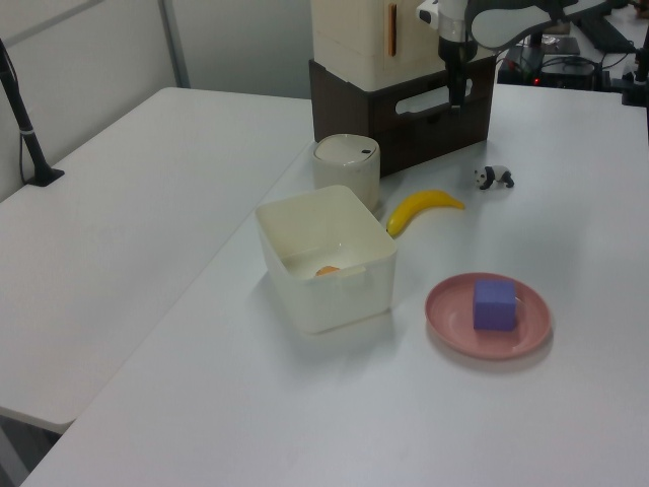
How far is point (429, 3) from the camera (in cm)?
116.5
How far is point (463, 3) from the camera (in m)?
1.073
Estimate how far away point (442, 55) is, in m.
1.188
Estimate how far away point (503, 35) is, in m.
0.982
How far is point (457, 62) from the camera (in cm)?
118.0
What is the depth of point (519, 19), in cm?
95.9
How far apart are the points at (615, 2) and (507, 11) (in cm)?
15.1
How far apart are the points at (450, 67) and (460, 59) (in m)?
0.044
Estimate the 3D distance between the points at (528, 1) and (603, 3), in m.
0.105
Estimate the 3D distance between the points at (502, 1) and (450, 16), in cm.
15.6
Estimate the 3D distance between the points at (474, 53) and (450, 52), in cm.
4.7
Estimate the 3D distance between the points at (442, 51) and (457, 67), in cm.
4.3
